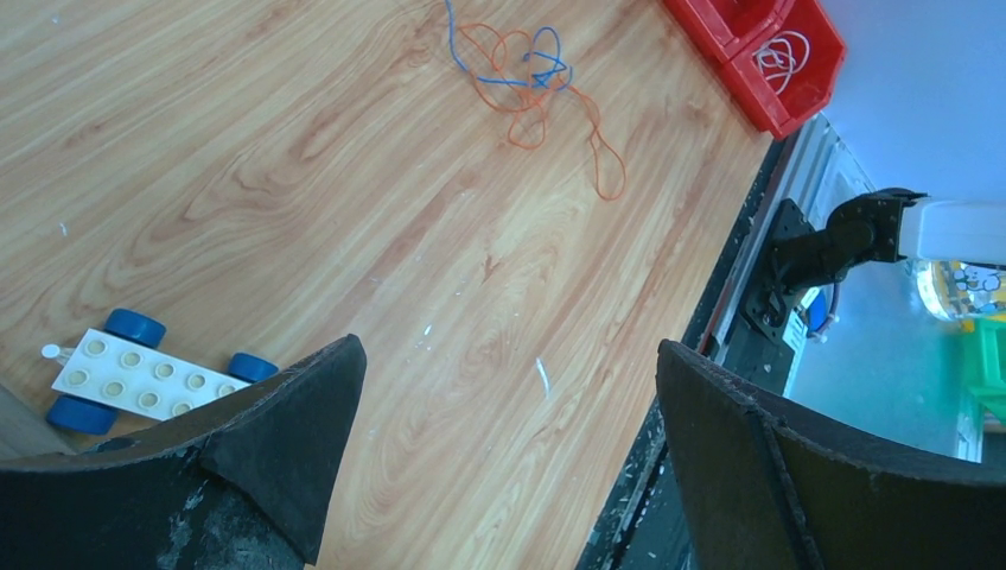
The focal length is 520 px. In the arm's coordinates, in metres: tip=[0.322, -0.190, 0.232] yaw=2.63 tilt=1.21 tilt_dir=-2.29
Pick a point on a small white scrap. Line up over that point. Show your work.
Small white scrap: pixel (539, 365)
Spot straight below the gripper: (347, 393)
Offset right in the image: about 0.152 m
Offset up in the image: about 0.029 m
Image right, in the arm's axes = (cos(yaw), sin(yaw)) = (cos(2.63), sin(2.63)) = (-0.872, 0.490)
Image up, in the arm's axes = (-sin(yaw), cos(yaw)) = (-0.490, -0.872)
Move = offset right * image right + offset up * image up = 0.152 * (-0.872, 0.490) + 0.029 * (-0.490, -0.872) = (-0.147, 0.049) m
Target = tip + move = (0.322, -0.190) + (-0.147, 0.049) = (0.175, -0.141) m
Distance to move = sqrt((-0.147)^2 + 0.049^2) = 0.155 m
Lined up before moving (within 0.02 m)? 0.155 >= 0.02, so no
